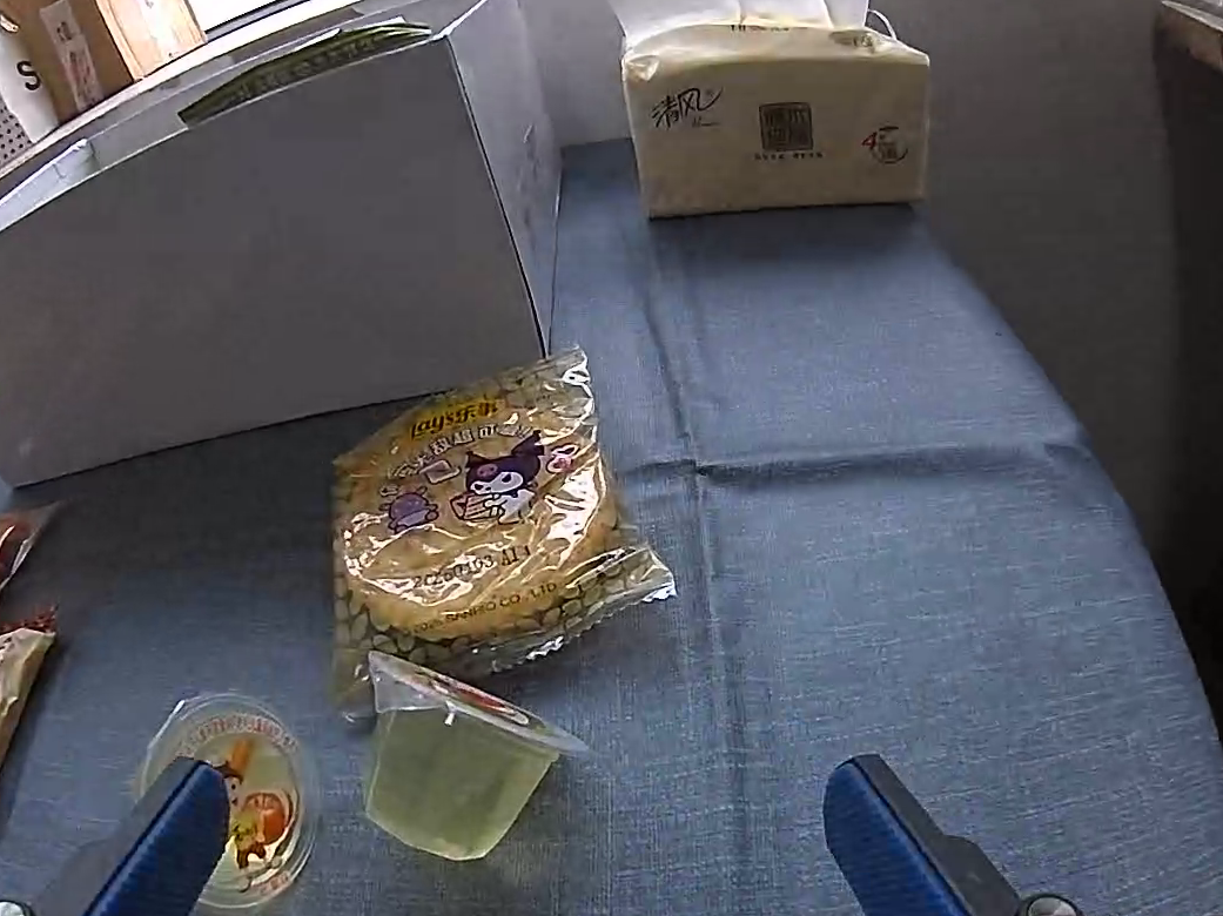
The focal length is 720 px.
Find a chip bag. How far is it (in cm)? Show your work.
Pixel: (475, 527)
Edge pixels: (333, 582), (612, 482)
Size in the image = √((612 - 333)² + (582 - 482)²) = 296 px
Real size ≈ 7.5 cm
Distance = focal length × real size / size in the image = 720 × 7.5 / 296 = 18.2 cm
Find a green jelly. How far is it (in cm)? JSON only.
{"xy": [457, 762], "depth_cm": 12.9}
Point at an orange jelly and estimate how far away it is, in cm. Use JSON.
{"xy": [246, 803], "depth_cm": 14.3}
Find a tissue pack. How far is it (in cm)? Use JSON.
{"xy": [774, 110], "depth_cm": 24.7}
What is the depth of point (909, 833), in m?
0.08
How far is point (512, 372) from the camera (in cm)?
21.6
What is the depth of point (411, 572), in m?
0.17
